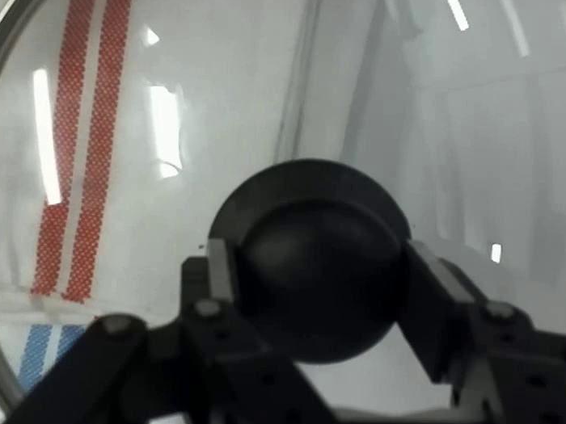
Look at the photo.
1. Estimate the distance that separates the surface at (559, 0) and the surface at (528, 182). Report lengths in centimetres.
7.2 cm
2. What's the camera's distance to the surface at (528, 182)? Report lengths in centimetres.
25.9 cm
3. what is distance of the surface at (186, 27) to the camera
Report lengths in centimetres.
22.1 cm
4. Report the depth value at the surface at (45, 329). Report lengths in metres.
0.259 m
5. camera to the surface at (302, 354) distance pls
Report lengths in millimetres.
160 mm
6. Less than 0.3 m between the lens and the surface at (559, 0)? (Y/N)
Y
